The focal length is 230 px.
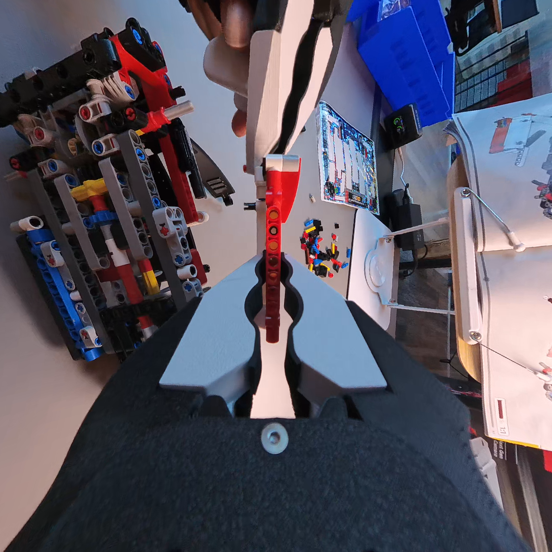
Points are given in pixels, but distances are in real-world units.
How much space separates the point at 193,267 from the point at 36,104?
11.4cm

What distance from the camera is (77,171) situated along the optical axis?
13.1 cm

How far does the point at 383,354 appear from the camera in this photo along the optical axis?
7.2cm

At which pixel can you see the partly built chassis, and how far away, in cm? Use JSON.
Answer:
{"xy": [104, 209], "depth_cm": 13.0}

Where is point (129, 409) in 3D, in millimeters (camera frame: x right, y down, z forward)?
(-37, 34, 58)

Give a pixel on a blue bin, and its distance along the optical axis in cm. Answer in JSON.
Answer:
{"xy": [409, 51], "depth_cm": 44.9}

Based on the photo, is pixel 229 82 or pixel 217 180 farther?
pixel 217 180

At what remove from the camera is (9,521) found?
0.475 feet

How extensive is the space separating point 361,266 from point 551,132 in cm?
28.2

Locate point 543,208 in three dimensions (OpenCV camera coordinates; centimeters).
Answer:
(31.3, -8.0, 27.1)

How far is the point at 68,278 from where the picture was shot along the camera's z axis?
0.14 meters

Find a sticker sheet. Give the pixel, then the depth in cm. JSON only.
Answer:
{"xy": [348, 158], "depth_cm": 42.1}

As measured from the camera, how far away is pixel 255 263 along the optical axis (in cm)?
11.7

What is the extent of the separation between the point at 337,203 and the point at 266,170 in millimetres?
314

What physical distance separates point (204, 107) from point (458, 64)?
20.281ft

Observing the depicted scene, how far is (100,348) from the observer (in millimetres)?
160

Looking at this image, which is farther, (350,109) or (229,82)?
(350,109)

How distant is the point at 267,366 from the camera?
0.930 ft

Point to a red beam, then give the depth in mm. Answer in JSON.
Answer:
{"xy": [273, 236], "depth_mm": 114}

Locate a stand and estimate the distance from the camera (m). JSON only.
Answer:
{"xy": [469, 264], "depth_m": 0.305}

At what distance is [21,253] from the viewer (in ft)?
0.51

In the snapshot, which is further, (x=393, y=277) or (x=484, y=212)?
(x=393, y=277)
